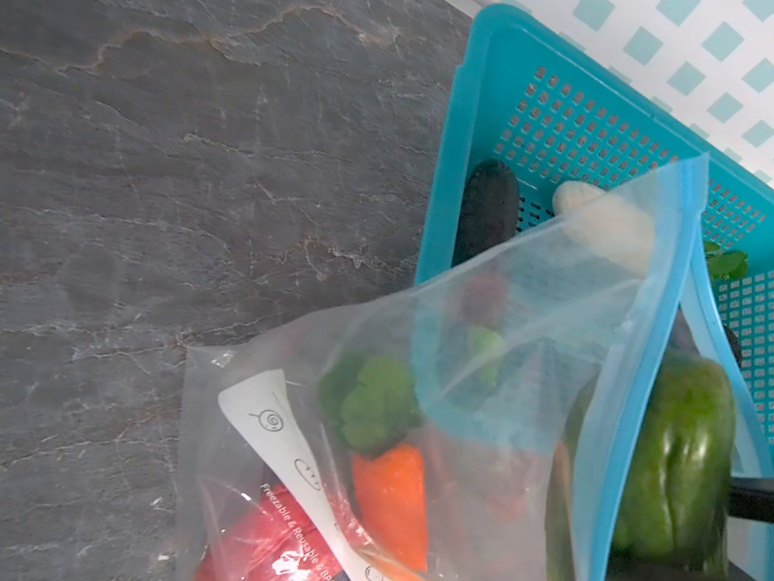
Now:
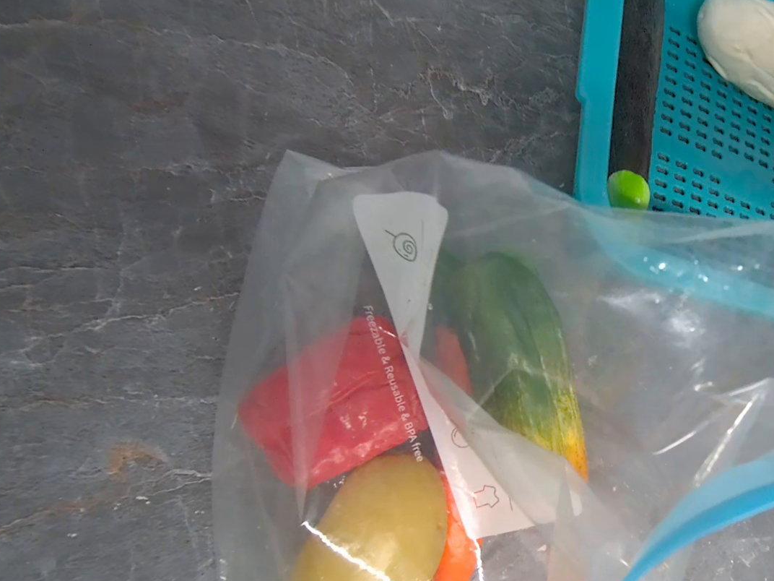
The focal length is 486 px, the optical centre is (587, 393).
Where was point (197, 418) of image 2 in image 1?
[27, 566]
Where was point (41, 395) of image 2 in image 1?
out of view
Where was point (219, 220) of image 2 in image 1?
[79, 375]
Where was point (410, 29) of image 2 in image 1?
[291, 207]
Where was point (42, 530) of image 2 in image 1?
out of view
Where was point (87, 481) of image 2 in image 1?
out of view
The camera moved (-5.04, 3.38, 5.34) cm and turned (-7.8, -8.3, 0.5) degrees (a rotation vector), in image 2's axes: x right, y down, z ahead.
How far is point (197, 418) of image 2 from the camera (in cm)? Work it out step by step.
Same point in image 1: (27, 566)
Lens distortion: small, but non-square pixels can throw off triangulation
Depth by eye ≈ 22.4 cm
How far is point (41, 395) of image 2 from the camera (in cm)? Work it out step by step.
Same point in image 1: out of view, so can't triangulate
Depth by eye ≈ 20.2 cm
